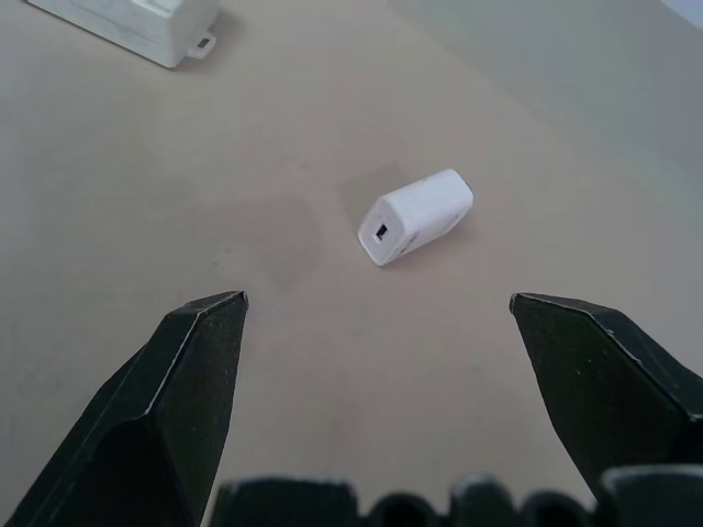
Question: Report the longest visible dimension of the white charger @ (419, 213). Answer in centimetres. A rough figure will do.
Answer: 5 centimetres.

Question: What's the z-distance of the white charger @ (419, 213) from the camera? Answer in centimetres. A rough figure will do.
Answer: 17 centimetres.

